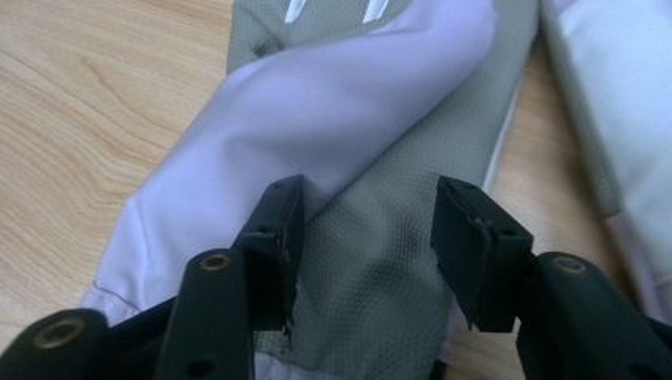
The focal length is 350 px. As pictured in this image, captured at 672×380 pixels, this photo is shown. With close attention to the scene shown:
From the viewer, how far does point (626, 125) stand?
0.334 ft

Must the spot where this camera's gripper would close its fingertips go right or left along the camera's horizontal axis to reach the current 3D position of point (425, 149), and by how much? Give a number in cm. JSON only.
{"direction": "right", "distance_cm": 1.8}

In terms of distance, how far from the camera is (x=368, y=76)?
95 millimetres

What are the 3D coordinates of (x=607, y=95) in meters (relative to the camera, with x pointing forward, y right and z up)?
(0.107, 0.085, 0.029)

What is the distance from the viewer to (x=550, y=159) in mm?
128

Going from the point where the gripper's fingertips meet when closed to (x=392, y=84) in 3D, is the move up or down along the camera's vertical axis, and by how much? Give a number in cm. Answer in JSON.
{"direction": "up", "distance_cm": 3.6}

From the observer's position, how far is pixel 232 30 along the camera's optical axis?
0.508 ft

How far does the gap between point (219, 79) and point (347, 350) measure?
121 mm

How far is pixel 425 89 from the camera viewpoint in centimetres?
9.9

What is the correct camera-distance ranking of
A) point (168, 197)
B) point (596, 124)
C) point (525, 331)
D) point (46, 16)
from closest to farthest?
point (525, 331) → point (168, 197) → point (596, 124) → point (46, 16)

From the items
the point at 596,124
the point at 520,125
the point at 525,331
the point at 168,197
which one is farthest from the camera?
the point at 520,125

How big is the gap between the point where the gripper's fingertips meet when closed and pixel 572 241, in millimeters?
74

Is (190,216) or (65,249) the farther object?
(65,249)

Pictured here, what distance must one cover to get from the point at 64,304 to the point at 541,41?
213 millimetres

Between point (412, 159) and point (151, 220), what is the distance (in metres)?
0.073

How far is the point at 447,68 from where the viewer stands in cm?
9.8

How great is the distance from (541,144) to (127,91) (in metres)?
0.173

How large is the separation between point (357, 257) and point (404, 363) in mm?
29

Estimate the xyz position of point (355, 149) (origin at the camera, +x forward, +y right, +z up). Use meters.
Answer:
(0.099, 0.006, 0.011)

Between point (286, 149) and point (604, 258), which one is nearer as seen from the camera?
point (286, 149)

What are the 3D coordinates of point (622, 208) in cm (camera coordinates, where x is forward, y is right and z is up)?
(10.2, 8.6, -0.6)

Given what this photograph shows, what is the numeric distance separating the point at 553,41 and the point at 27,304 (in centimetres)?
21.0

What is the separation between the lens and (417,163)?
4.03 inches

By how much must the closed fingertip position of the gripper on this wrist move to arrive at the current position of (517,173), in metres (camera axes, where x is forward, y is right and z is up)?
(0.015, 0.059, 0.013)

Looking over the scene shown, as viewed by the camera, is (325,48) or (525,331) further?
(325,48)

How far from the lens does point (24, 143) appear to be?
0.144m

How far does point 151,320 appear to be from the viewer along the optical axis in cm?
6.1
